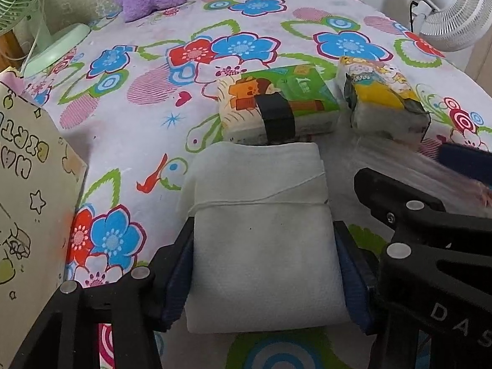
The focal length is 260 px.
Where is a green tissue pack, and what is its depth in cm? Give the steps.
Location: (278, 108)
Endpoints: (219, 114), (333, 96)
Span in the image = √((333 − 219)² + (114 − 96)²) = 115 px
Actual span ≈ 7.0 cm
Distance = focal length × actual span ÷ span in the image = 260 × 7.0 ÷ 115 = 15.8 cm
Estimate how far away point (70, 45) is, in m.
0.335
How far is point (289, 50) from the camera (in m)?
0.240
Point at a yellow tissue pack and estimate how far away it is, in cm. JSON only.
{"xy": [383, 104], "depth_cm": 13.2}
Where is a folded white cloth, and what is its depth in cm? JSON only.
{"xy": [261, 234], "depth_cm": 10.1}
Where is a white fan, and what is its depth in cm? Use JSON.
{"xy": [450, 3], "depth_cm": 44.4}
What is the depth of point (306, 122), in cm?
15.1
